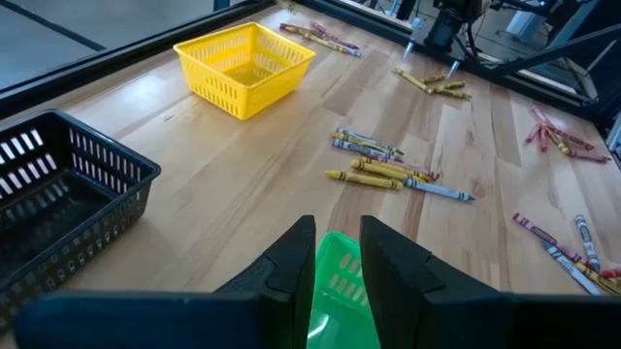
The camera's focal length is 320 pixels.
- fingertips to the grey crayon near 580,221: 0.44 m
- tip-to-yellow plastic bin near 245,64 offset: 0.11 m left, then 0.05 m up, then 0.40 m forward
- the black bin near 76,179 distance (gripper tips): 0.27 m
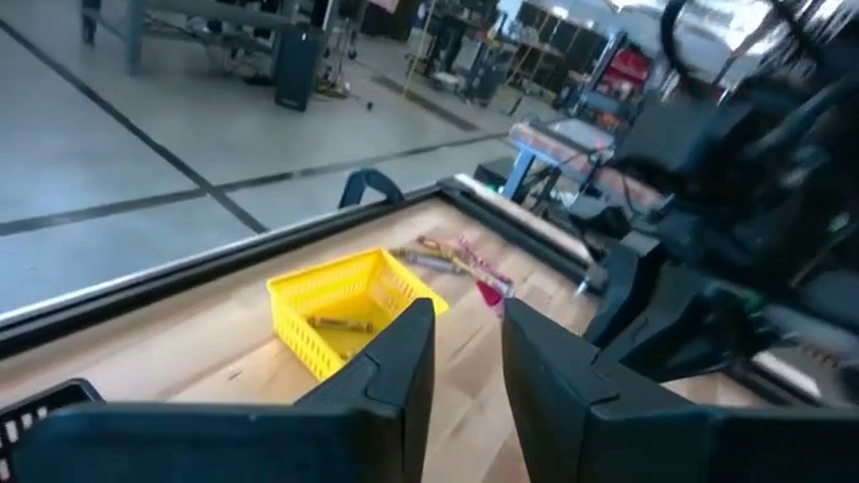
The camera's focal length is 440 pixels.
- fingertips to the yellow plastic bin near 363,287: 0.40 m
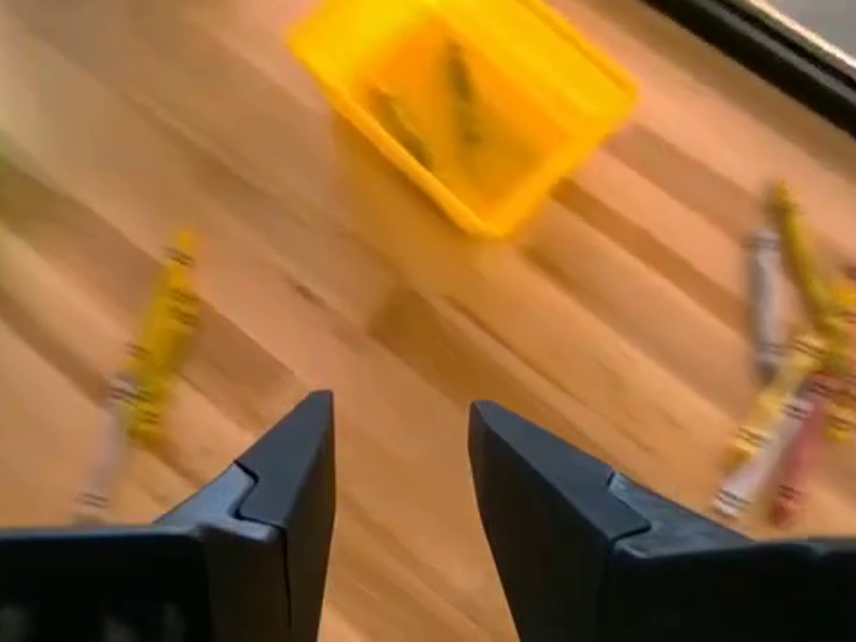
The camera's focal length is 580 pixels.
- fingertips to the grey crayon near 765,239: 0.33 m
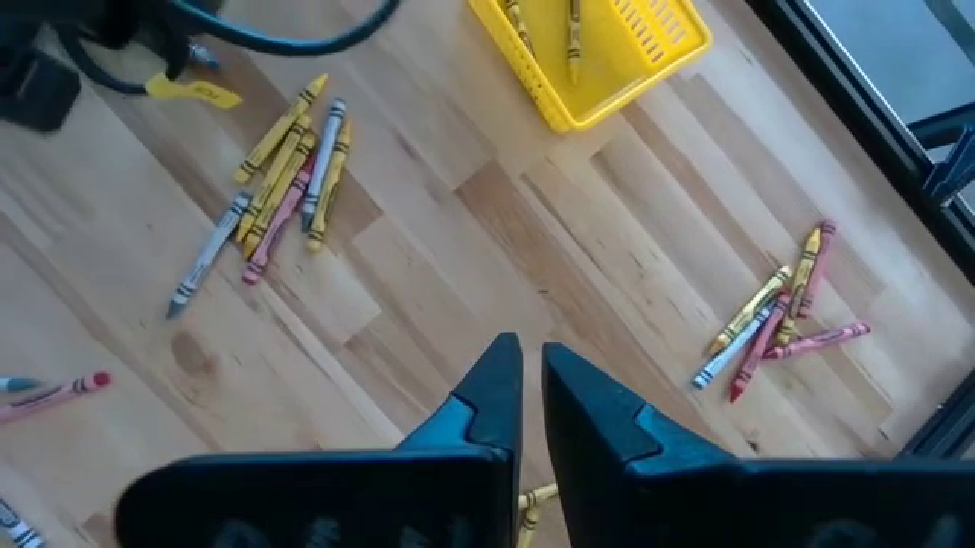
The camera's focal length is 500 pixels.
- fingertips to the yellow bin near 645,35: 0.32 m
